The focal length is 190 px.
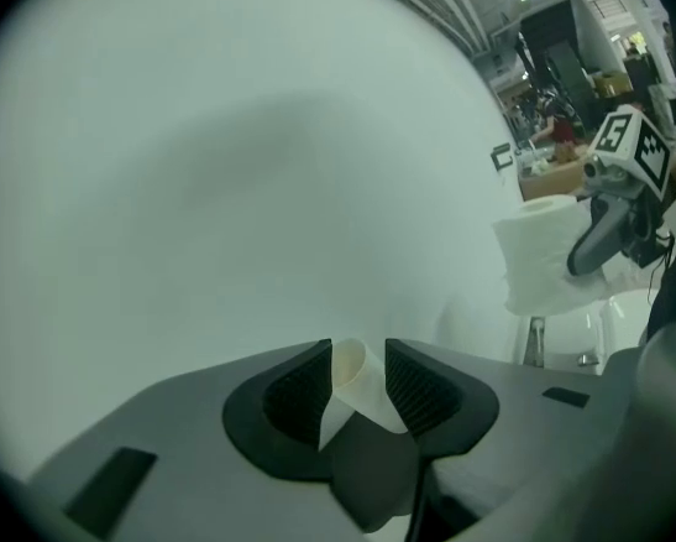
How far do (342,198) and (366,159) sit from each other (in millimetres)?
75

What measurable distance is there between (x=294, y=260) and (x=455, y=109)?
0.780m

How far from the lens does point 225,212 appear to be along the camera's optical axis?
136mm

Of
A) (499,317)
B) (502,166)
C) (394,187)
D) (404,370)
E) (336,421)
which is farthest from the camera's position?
(502,166)

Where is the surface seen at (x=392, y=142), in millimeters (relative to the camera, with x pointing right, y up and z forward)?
(82, 197, 241)

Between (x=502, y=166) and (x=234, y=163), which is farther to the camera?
(x=502, y=166)

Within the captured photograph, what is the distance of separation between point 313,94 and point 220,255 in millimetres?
217

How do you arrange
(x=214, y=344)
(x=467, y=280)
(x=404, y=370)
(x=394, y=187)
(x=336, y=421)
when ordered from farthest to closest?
(x=467, y=280)
(x=394, y=187)
(x=336, y=421)
(x=214, y=344)
(x=404, y=370)

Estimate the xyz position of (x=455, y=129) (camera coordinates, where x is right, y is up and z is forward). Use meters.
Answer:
(0.351, 0.427, 0.407)

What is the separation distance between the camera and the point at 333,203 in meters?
0.186

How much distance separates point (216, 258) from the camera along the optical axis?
133mm

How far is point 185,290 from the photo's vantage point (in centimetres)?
12.1

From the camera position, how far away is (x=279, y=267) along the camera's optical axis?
0.518 feet

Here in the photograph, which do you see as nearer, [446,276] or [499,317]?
[446,276]

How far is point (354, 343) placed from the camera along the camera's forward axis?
189mm

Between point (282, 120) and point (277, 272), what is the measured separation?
157 mm

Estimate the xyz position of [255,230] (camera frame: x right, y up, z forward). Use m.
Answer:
(-0.069, 0.032, 0.148)

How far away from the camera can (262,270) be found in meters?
0.150

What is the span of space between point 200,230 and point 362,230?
0.155 meters

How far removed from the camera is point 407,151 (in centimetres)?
25.9

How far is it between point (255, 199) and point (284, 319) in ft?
0.346

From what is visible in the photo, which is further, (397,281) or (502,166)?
(502,166)

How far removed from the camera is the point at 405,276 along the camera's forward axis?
236 millimetres
